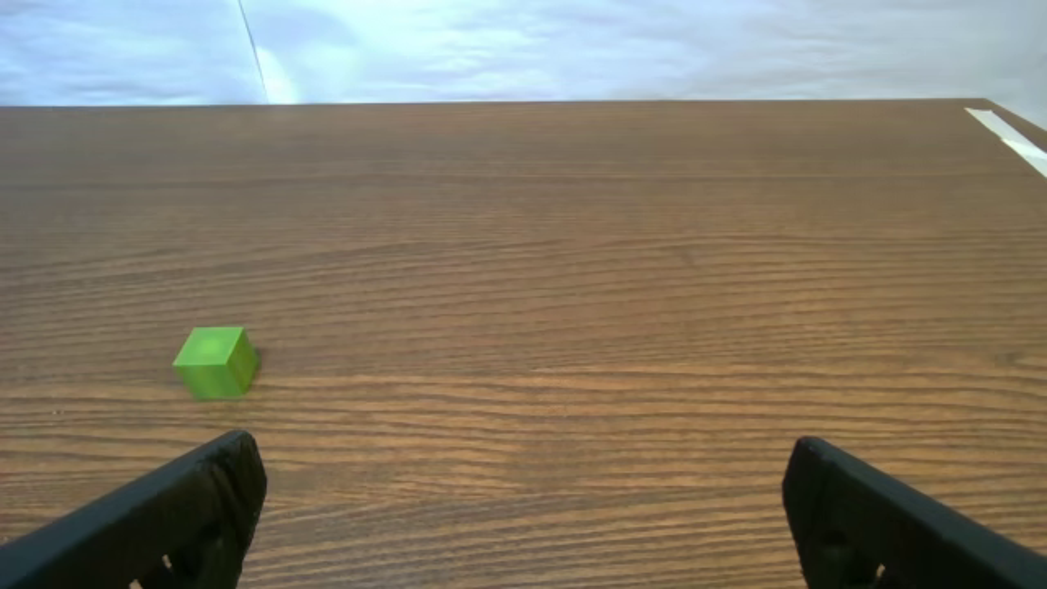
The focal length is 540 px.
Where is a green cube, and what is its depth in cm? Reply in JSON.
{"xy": [216, 362], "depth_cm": 26.6}
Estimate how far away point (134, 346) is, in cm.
30.4
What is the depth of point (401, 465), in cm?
24.8
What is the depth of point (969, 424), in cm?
26.8
